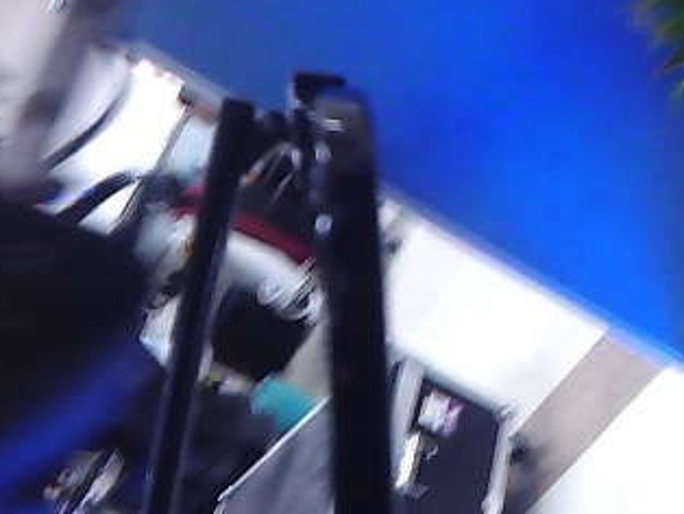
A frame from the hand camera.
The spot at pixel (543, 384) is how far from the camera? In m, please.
2.717 m from the camera.
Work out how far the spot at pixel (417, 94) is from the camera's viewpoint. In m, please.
It's about 0.572 m away.
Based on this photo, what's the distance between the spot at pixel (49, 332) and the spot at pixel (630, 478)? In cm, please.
Roughly 207.1 cm in a straight line.
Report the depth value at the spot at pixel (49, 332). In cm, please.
16.5 cm from the camera.
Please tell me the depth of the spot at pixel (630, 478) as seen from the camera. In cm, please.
Looks like 207.0 cm.
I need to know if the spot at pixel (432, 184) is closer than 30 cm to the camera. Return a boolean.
false
